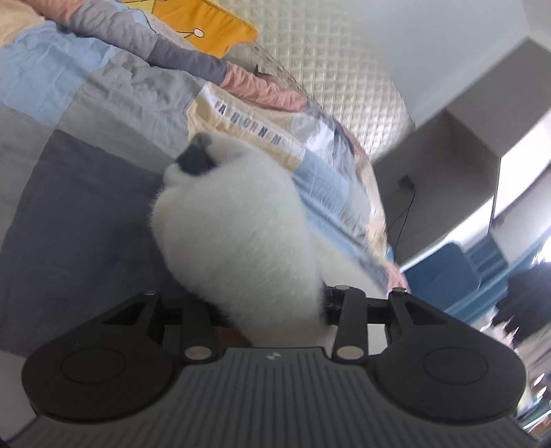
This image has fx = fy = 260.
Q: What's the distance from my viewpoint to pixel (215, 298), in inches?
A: 3.7 inches
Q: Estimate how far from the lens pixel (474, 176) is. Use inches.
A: 49.0 inches
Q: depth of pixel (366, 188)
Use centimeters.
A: 81.4 centimeters
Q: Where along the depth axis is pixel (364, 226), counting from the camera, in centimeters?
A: 67.1 centimeters
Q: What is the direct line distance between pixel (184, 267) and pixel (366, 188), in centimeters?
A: 80.2 centimeters
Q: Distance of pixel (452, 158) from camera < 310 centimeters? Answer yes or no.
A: yes
